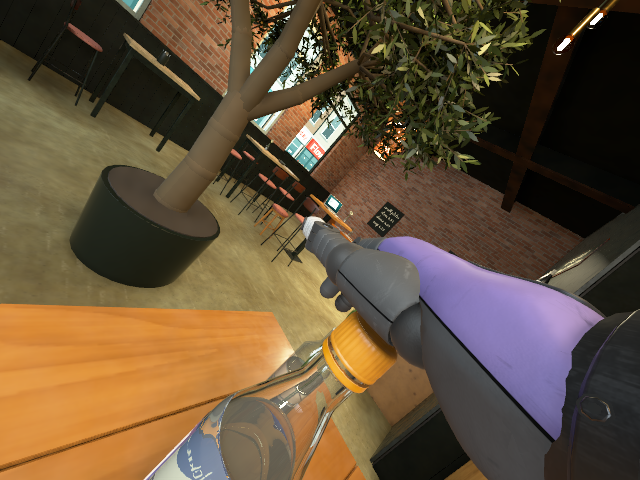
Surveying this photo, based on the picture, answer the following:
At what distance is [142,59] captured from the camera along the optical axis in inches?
119.60

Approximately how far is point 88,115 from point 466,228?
7.232m

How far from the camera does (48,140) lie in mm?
2144

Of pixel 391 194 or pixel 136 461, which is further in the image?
pixel 391 194

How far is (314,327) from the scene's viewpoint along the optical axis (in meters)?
2.936

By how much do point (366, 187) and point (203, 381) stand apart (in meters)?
7.771

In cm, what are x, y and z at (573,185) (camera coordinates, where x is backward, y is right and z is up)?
(-340.6, 356.7, 76.7)

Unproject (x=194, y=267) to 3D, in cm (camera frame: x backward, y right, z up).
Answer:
(-220.9, -114.5, -25.1)

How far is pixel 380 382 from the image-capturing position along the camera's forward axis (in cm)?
261.8

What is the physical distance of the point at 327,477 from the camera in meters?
0.318

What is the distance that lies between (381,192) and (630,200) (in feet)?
15.911

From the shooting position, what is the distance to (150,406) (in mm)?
242

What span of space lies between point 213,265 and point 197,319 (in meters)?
2.264

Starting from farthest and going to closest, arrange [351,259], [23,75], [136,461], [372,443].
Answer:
[23,75]
[372,443]
[136,461]
[351,259]

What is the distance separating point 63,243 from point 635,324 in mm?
2189

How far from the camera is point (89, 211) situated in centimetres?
143.6

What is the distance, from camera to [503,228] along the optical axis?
5.543 m

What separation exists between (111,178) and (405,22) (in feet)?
5.825

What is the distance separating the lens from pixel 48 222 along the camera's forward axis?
153.3cm

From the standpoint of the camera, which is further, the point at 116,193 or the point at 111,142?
the point at 111,142

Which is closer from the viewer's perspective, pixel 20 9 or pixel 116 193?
pixel 116 193

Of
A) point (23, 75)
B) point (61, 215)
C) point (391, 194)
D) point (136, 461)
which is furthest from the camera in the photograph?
point (391, 194)

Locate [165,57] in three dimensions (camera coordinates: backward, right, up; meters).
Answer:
(-3.363, -2.146, 2.535)
